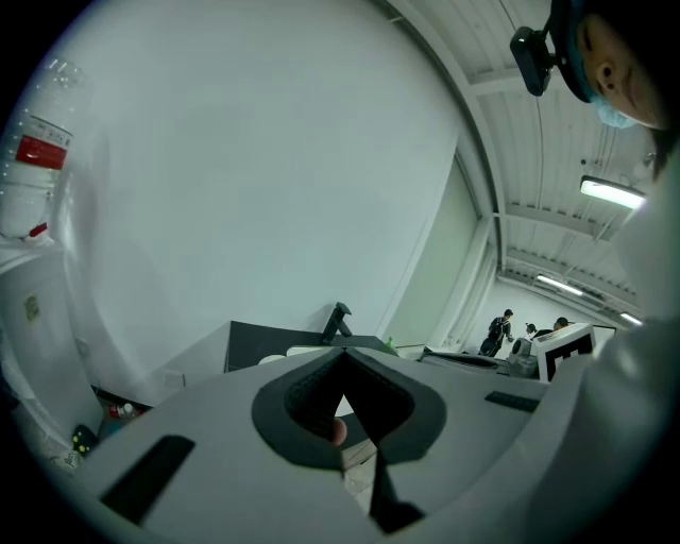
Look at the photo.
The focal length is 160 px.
larger camera distance the spot at pixel (421, 182) or the spot at pixel (296, 277) ... The spot at pixel (421, 182).
larger camera distance the spot at pixel (411, 200) or the spot at pixel (449, 236) ... The spot at pixel (449, 236).
larger camera distance the spot at pixel (488, 296) or the spot at pixel (317, 262) ... The spot at pixel (488, 296).
camera-to-spot at pixel (461, 159) distance ... 117.9 cm.
